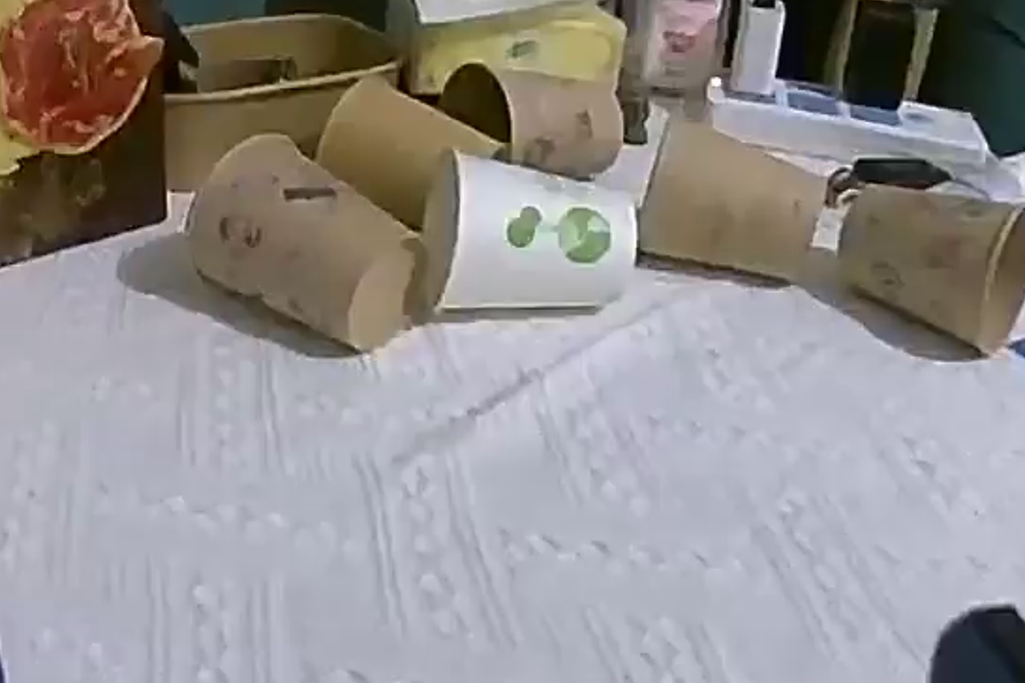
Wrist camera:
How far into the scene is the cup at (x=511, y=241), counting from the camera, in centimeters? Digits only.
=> 48.3
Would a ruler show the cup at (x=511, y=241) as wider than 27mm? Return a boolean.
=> true
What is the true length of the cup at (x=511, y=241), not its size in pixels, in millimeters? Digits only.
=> 92
